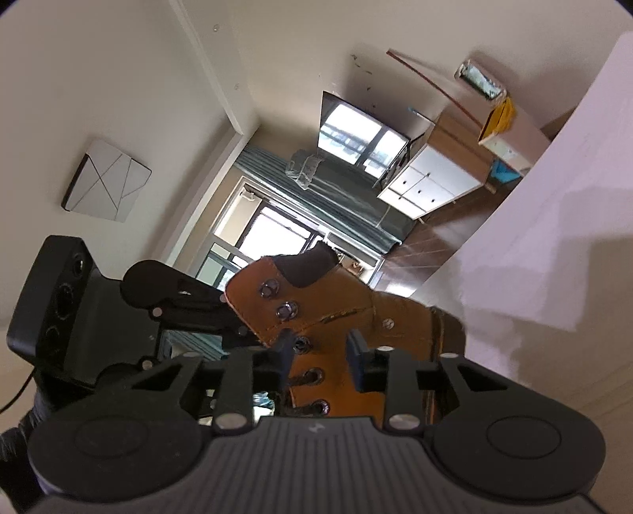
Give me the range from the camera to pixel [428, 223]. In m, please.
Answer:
It's about 2.875 metres away.
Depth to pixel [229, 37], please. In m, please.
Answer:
The camera is 1.851 metres from pixel [229, 37].
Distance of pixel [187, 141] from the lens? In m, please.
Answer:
2.761 metres or so.
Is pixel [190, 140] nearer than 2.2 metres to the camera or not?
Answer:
no
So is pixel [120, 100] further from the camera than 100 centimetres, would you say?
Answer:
yes
